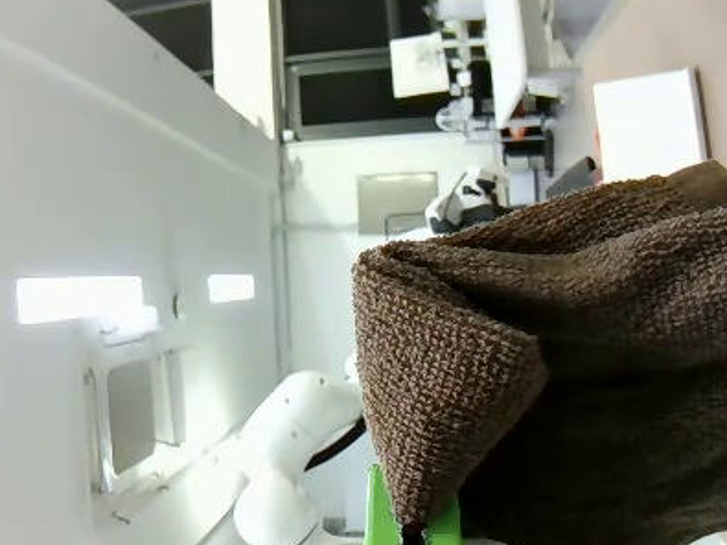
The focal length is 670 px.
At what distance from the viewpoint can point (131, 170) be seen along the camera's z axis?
3279mm

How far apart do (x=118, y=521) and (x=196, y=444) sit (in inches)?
41.98

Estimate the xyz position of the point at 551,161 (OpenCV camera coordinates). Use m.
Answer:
(1.465, -0.864, 5.045)

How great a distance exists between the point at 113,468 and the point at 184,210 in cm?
174.3

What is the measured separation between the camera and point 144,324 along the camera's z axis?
10.772ft

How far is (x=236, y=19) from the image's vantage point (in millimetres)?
5944

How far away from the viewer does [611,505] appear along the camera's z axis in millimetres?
137

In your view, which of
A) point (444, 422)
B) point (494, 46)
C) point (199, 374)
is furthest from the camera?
point (199, 374)

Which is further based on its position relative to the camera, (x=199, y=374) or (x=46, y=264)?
(x=199, y=374)

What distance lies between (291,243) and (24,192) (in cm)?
395.3

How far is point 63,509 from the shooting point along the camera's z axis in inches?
94.50

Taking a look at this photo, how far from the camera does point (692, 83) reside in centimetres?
58.5

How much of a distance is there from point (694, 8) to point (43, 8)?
265.6 cm

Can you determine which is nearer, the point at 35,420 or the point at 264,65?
the point at 35,420

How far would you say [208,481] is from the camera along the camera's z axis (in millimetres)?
3997

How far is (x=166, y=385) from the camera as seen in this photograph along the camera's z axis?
11.444ft

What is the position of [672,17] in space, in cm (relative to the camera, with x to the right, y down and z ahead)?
(33.3, -26.9, 62.9)

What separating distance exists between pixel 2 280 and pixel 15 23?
1.029m

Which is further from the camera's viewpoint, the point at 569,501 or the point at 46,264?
the point at 46,264

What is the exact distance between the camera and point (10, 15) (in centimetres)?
222.4

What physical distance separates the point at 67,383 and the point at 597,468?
274.1cm

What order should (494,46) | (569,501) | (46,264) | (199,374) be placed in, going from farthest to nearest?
1. (199,374)
2. (46,264)
3. (494,46)
4. (569,501)

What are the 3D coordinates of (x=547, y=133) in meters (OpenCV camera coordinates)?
(1.428, -1.067, 4.986)
